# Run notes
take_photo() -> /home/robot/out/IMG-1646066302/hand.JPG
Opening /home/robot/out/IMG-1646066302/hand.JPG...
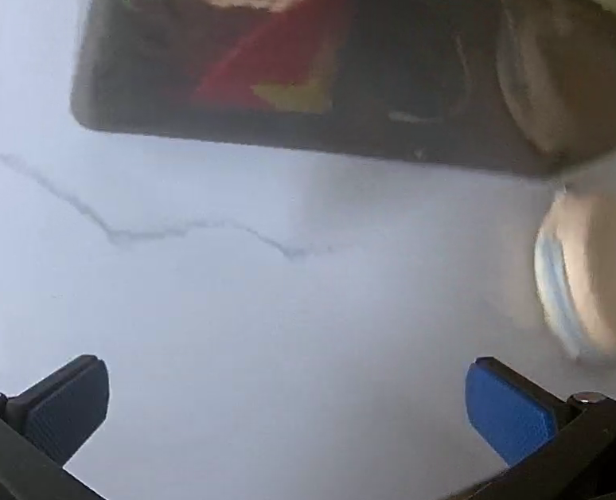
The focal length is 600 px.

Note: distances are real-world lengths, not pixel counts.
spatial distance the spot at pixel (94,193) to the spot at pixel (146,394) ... 3 in
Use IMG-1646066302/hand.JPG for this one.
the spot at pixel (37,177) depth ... 8 in
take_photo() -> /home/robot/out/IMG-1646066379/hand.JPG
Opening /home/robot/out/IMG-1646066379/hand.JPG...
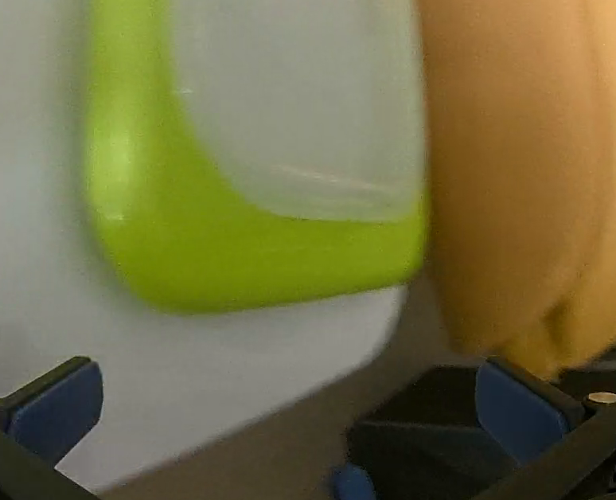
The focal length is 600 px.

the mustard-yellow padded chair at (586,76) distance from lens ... 20 in
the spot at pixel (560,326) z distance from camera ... 21 in
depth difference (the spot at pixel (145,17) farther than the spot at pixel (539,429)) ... 2 in
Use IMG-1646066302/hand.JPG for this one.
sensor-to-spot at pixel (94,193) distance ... 9 in
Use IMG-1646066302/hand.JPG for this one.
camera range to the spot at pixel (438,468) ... 10 in
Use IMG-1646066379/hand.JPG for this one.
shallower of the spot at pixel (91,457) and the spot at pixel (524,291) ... The spot at pixel (91,457)
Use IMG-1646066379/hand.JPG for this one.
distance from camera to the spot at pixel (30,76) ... 6 in
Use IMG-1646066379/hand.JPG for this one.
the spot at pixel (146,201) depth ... 7 in
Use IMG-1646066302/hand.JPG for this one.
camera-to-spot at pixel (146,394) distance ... 8 in
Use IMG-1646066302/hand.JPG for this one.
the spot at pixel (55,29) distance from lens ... 8 in
